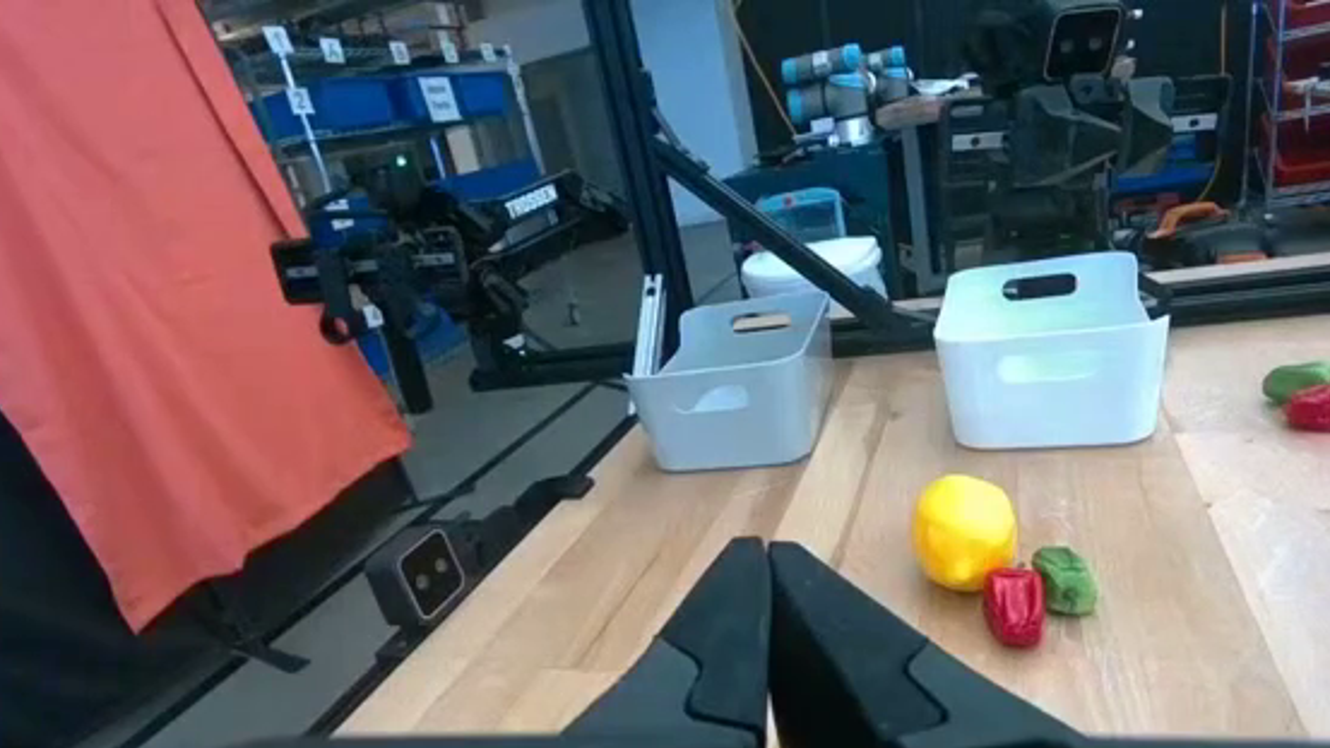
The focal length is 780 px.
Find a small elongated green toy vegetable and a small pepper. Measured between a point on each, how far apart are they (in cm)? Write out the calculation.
Small elongated green toy vegetable: pixel (1071, 590), depth ≈ 35.0 cm
Small pepper: pixel (1013, 590), depth ≈ 34.8 cm
Offset across the image ≈ 2.7 cm
Depth offset = 35.0 - 34.8 = 0.2 cm
Total distance = sqrt(offset across the image^2 + depth offset^2) = sqrt(2.7^2 + 0.2^2) = 2.7 cm
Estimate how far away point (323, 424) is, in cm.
251.1
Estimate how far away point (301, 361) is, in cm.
245.0
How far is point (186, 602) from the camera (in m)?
2.091
